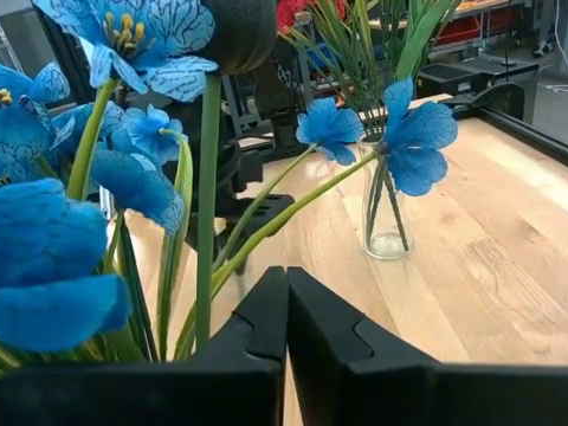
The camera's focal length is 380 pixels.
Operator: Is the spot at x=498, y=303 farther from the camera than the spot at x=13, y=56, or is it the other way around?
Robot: The spot at x=13, y=56
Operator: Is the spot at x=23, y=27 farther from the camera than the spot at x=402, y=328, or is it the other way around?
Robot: The spot at x=23, y=27
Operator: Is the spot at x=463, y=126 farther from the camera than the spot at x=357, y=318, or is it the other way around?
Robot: The spot at x=463, y=126
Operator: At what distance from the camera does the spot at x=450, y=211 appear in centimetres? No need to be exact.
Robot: 51 centimeters
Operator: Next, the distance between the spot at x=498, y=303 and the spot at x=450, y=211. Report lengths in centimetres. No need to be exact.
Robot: 17 centimeters
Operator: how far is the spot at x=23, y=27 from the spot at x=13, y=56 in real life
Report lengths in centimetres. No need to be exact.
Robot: 32 centimeters
